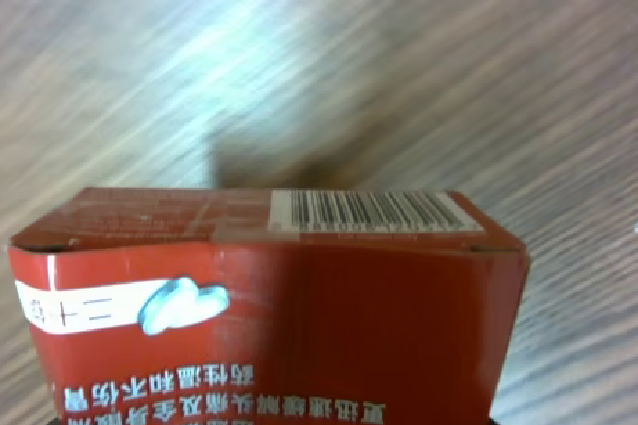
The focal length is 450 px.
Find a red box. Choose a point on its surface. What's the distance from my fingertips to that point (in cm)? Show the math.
Where the fingertips would meet: pixel (267, 412), depth ≈ 9.5 cm
Red box: pixel (270, 326), depth ≈ 6.0 cm
Forward = object depth - fingertip depth = 6.0 - 9.5 = -3.5 cm
Right of the fingertips ≈ 0.0 cm
Down from the fingertips ≈ -2.4 cm
Straight-line distance = √(forward² + right² + down²) = √((-3.5)² + 0.0² + (-2.4)²) = 4.2 cm
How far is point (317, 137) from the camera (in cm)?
13.1
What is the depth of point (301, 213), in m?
0.069
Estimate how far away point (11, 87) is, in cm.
13.4
